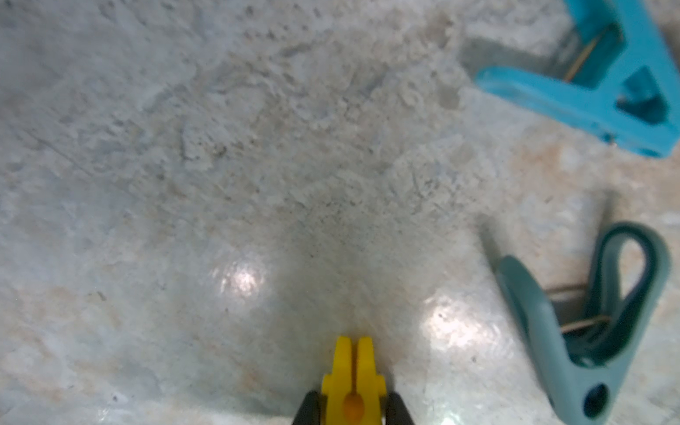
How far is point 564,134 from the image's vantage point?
0.07m

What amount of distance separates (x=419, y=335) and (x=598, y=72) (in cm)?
7.2

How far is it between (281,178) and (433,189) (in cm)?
3.9

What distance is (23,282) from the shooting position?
0.275 ft

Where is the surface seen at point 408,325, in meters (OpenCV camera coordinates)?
(0.020, 0.031, 0.084)

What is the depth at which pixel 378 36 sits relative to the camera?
2.66 inches

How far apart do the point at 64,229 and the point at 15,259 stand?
18mm

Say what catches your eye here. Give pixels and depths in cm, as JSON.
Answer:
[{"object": "blue pin", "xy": [592, 94], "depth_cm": 6.1}, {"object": "teal pin", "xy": [592, 331], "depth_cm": 7.6}, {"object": "yellow clothespin", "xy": [354, 362], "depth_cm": 8.5}]

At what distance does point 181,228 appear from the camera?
7.9 centimetres

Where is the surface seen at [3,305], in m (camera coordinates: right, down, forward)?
(-0.097, 0.025, 0.086)

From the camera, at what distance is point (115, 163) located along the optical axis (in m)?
0.08

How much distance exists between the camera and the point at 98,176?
0.08 meters

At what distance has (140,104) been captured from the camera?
0.237ft

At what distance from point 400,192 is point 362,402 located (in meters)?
0.05

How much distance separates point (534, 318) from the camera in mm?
65
